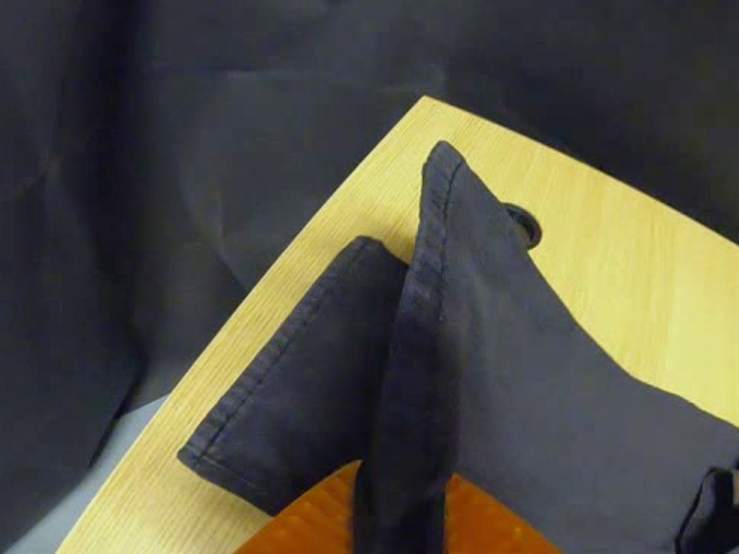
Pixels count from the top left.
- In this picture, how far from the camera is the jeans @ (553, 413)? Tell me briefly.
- Roughly 27.0 cm from the viewpoint.
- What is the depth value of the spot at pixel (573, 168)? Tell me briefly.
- 49.5 cm, roughly.
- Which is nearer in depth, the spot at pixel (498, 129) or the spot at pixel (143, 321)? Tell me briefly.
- Looks like the spot at pixel (498, 129).
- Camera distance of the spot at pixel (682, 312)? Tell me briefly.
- It's roughly 38.0 cm from the lens.
